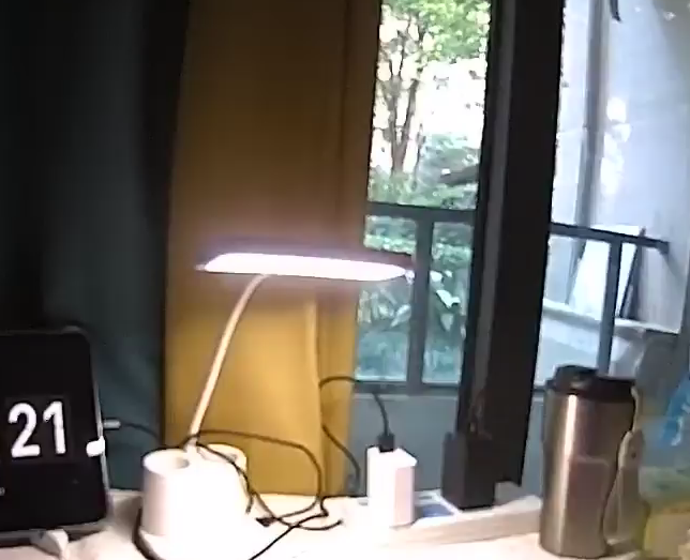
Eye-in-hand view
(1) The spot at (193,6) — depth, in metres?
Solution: From the lens, the spot at (193,6) is about 0.528 m away.
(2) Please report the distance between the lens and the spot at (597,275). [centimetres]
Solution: Looking through the camera, the spot at (597,275) is about 243.2 cm away.
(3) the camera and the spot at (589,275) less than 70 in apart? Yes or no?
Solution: No
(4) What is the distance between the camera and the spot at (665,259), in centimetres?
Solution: The spot at (665,259) sits 235.0 cm from the camera.
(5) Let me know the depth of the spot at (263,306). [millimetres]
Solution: The range from the camera to the spot at (263,306) is 555 mm.
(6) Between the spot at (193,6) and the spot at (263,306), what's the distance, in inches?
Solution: A straight line from the spot at (193,6) to the spot at (263,306) would be 10.7 in long.
